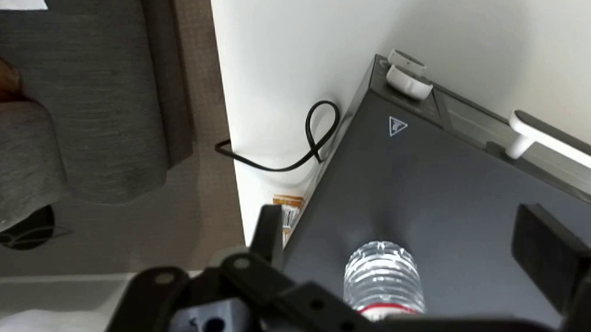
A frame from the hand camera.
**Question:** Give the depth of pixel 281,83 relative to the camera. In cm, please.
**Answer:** about 56.0 cm

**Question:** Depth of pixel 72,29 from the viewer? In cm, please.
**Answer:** about 91.3 cm

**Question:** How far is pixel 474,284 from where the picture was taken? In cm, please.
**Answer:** about 38.3 cm

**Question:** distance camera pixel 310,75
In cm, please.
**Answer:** about 55.1 cm

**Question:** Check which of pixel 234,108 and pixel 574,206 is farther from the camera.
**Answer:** pixel 234,108

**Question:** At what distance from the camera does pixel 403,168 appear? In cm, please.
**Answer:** about 36.2 cm

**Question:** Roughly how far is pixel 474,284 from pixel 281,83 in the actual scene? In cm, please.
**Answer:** about 33.0 cm

